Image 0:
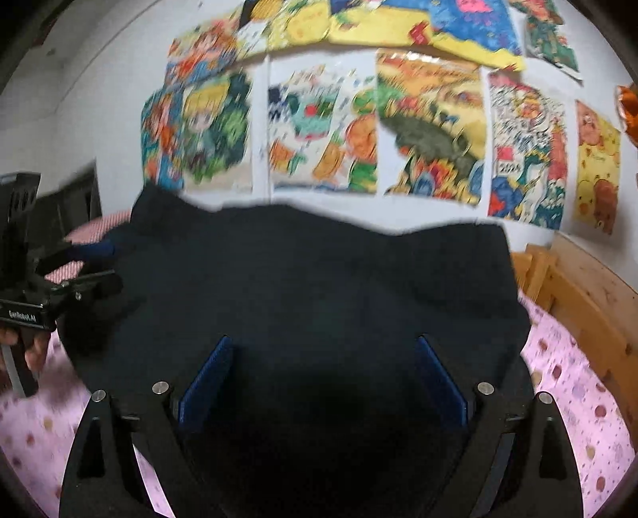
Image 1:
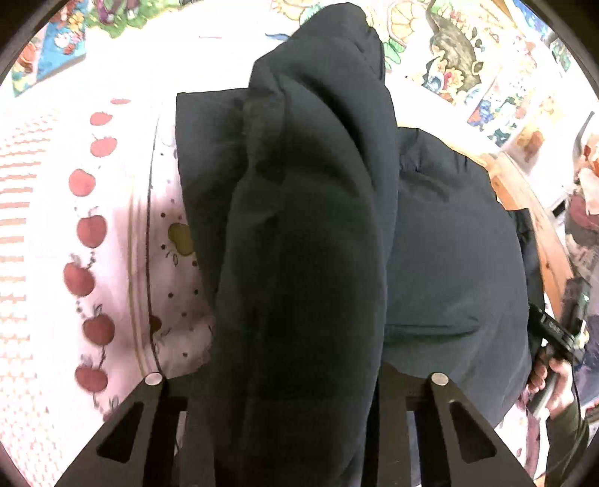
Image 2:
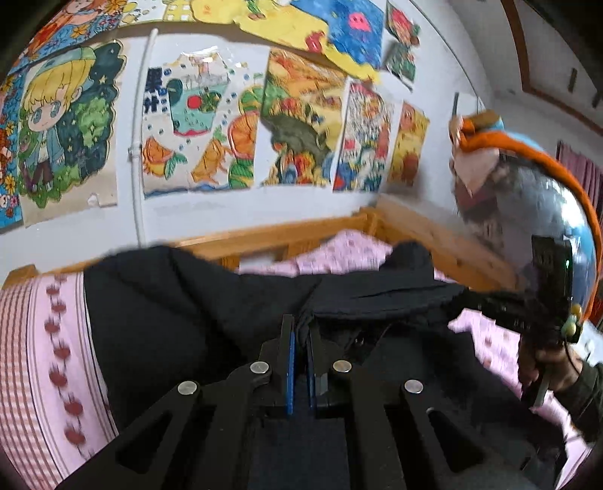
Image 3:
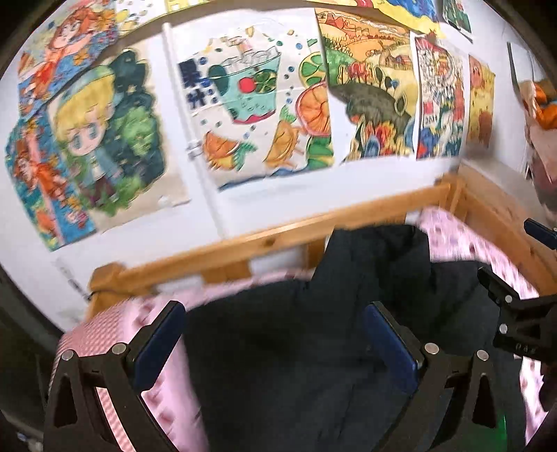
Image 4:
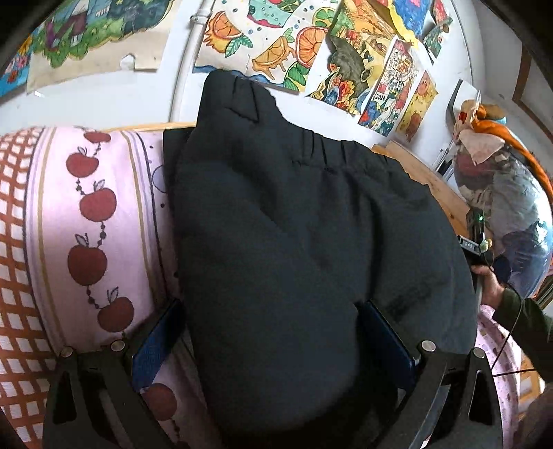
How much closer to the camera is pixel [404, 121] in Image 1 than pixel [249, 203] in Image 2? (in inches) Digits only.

5.5

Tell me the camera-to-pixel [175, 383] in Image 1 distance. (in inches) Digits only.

2.5

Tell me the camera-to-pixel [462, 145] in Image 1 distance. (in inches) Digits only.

18.6

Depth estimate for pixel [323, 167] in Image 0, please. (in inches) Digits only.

21.4

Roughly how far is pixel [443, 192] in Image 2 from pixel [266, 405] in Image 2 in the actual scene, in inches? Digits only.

62.7

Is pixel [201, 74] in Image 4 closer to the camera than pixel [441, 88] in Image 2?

Yes

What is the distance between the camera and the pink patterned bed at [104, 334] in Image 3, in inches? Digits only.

7.4

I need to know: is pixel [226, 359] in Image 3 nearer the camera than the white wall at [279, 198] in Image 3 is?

Yes

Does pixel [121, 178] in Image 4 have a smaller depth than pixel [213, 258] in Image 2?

Yes

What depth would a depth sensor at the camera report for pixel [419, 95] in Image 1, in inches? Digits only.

13.7

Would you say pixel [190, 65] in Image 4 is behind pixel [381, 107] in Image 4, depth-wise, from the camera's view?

No

